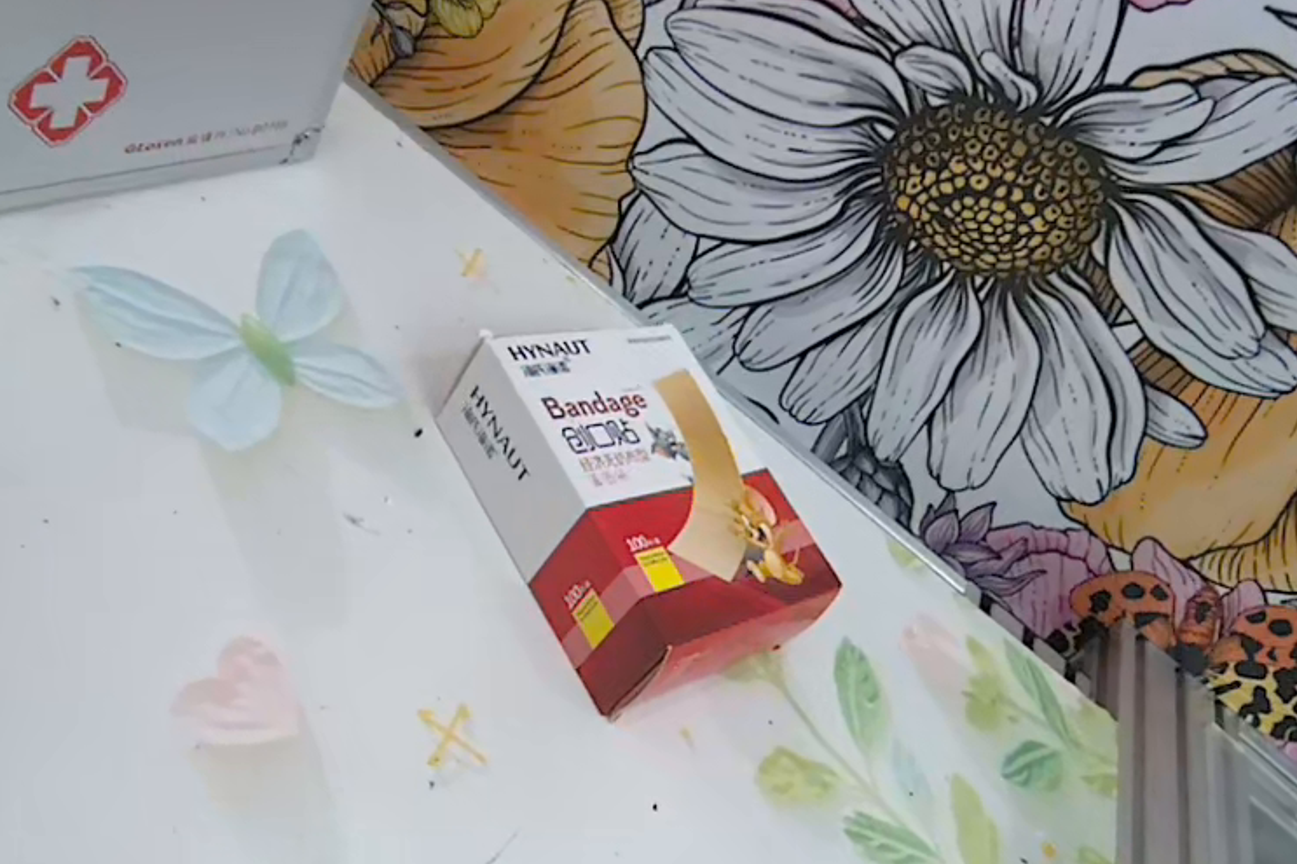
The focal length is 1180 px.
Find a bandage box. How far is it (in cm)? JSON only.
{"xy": [671, 566], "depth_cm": 41.7}
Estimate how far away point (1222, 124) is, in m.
0.519
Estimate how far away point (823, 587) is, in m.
0.457
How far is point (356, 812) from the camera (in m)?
0.352
